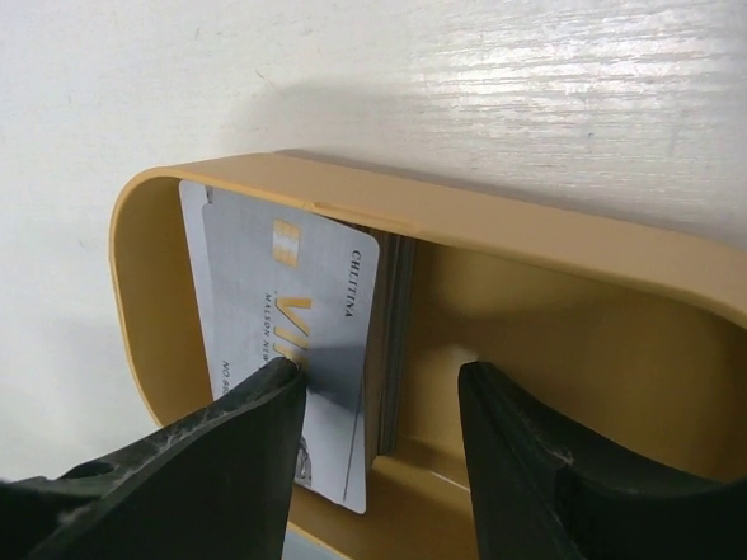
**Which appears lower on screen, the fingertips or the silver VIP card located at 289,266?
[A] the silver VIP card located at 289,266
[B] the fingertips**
[B]

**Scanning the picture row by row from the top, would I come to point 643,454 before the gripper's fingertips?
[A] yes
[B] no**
[B]

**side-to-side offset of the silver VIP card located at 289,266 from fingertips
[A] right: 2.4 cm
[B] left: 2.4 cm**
[B]

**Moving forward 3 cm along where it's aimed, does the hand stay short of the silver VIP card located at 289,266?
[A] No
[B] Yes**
[A]

